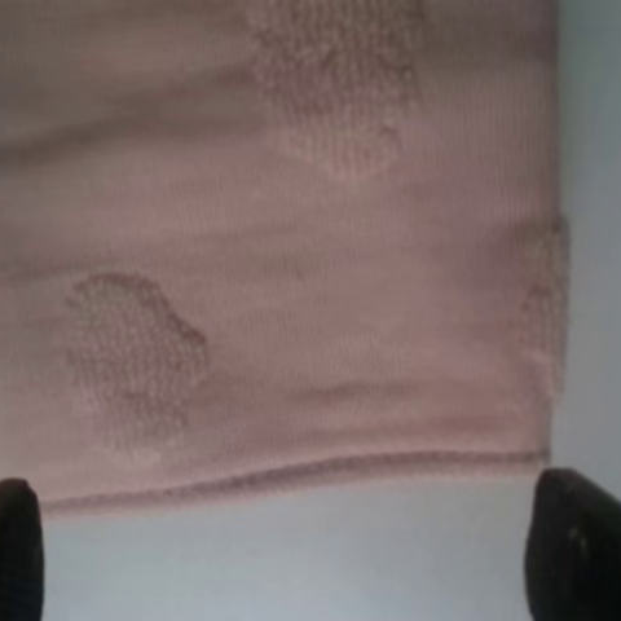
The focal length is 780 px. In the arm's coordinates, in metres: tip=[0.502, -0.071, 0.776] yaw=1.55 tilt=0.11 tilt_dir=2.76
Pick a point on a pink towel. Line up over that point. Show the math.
Pink towel: at (170, 251)
Spot straight below the gripper: (259, 392)
Offset right in the picture ≈ -0.019 m
Offset up in the picture ≈ 0.031 m
Picture right, in the arm's axes = (cos(yaw), sin(yaw)) = (cos(1.55), sin(1.55)) = (0.021, 1.000)
Picture up, in the arm's axes = (-sin(yaw), cos(yaw)) = (-1.000, 0.021)
Move = offset right · picture right + offset up · picture up = -0.019 · (0.021, 1.000) + 0.031 · (-1.000, 0.021) = (-0.031, -0.018) m
Target = tip + move = (0.502, -0.071) + (-0.031, -0.018) = (0.471, -0.089) m
Distance to move = √((-0.031)² + (-0.018)²) = 0.036 m
Lined up already (within 0.02 m)? 0.036 ≥ 0.02, so no
